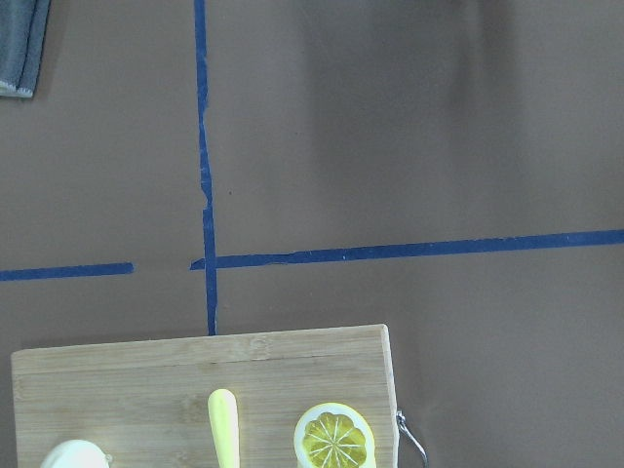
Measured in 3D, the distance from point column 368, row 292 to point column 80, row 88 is 0.32 m.
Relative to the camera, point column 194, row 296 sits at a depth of 0.38 m.
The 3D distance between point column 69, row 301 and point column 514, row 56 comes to 0.42 m.
